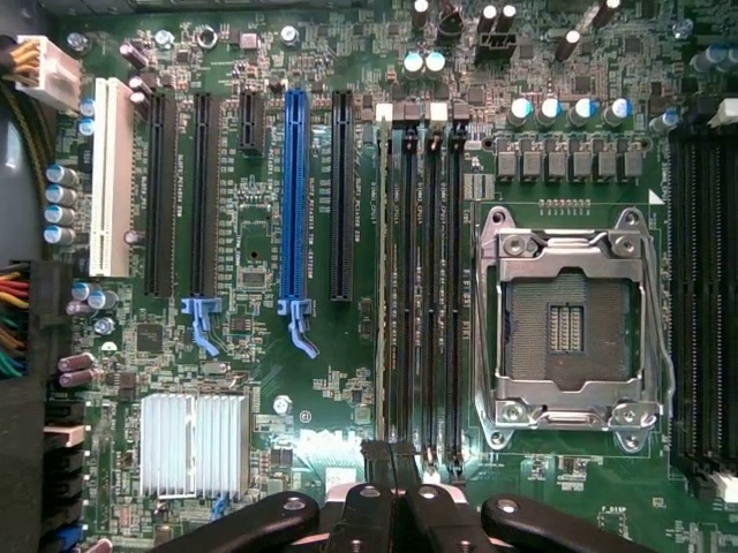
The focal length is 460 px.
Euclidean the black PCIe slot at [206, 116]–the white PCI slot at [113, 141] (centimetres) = 4.2
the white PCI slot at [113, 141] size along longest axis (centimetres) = 8.6
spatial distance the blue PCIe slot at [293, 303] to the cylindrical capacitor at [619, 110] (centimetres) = 15.9
